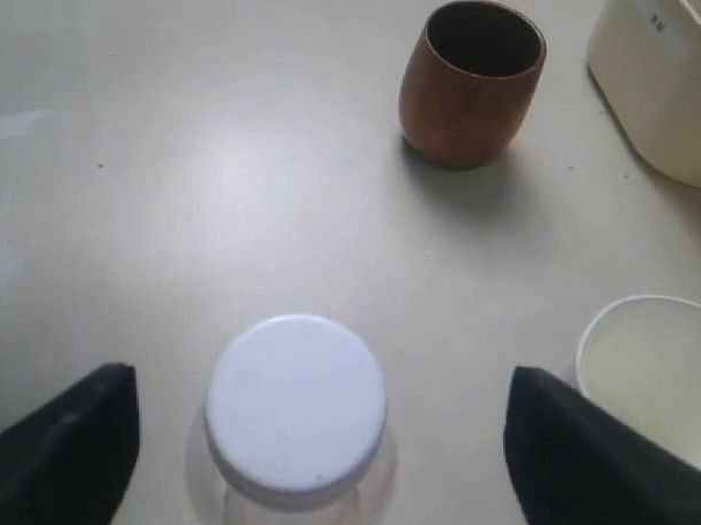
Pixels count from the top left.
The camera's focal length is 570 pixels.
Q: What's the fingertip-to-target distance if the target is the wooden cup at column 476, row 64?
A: Roughly 280 millimetres
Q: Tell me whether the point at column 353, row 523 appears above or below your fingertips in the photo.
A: Below
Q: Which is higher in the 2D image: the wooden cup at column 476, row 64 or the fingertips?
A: The wooden cup at column 476, row 64
